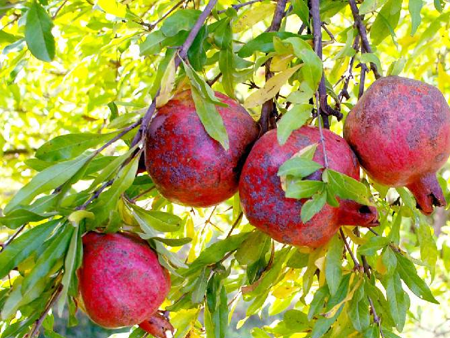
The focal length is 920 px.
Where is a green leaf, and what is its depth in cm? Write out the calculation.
Location: (70, 266)
Endpoints: (60, 315), (77, 225)
Apparent span = sqrt((77 - 60)^2 + (315 - 225)^2) = 92 px
Real span ≈ 6.2 cm
Depth = focal length * real span / apparent span = 920 * 6.2 / 92 = 62.0 cm
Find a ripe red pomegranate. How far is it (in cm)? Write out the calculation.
Location: (288, 209)
Endpoints: (245, 165), (377, 224)
Apparent span = sqrt((377 - 245)^2 + (224 - 165)^2) = 145 px
Real span ≈ 10.0 cm
Depth = focal length * real span / apparent span = 920 * 10.0 / 145 = 63.4 cm
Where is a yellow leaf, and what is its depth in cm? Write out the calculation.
Location: (270, 87)
Endpoints: (245, 107), (302, 64)
Apparent span = sqrt((302 - 245)^2 + (107 - 64)^2) = 71 px
Real span ≈ 5.3 cm
Depth = focal length * real span / apparent span = 920 * 5.3 / 71 = 68.7 cm
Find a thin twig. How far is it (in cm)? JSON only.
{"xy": [42, 316], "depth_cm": 65.2}
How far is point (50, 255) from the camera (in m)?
0.624
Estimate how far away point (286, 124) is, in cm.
62.5
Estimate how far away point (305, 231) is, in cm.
63.9
